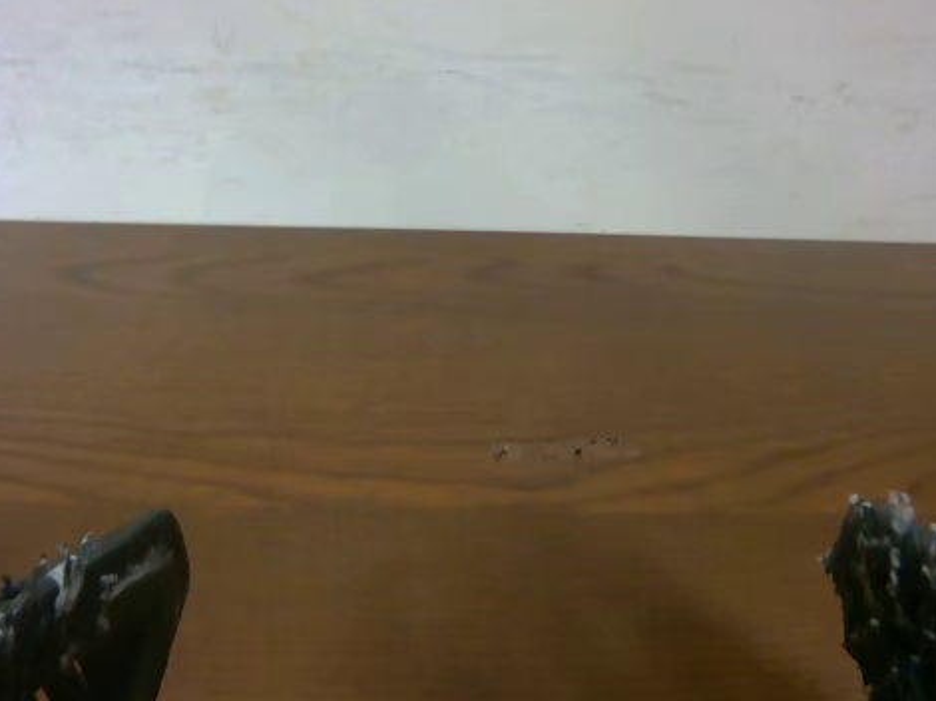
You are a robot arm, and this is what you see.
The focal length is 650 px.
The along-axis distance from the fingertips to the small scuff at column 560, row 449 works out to 0.230 metres.
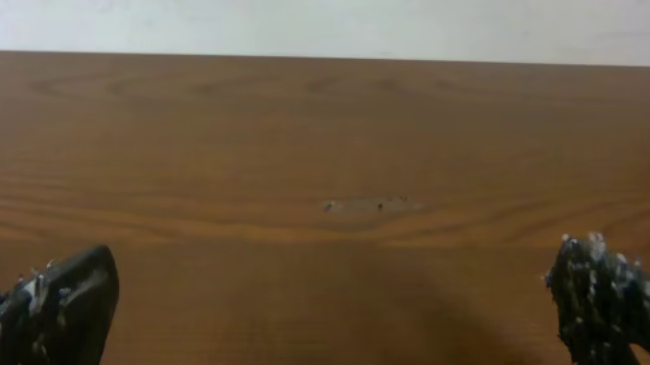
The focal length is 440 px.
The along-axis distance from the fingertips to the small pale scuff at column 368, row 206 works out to 0.227 metres.
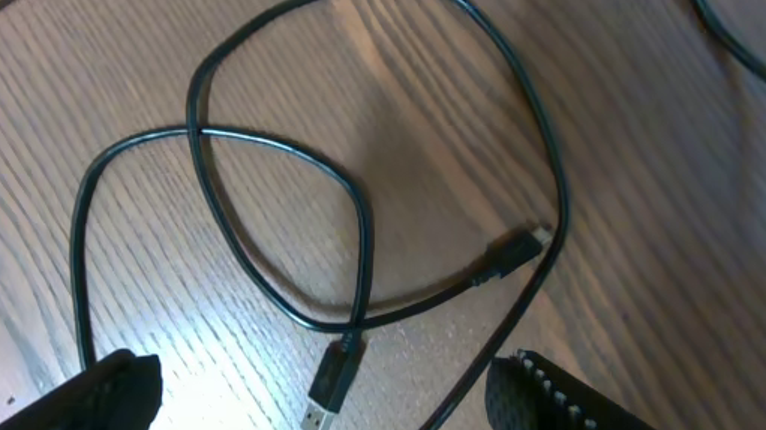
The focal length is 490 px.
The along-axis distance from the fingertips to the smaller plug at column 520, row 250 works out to 0.103 metres.
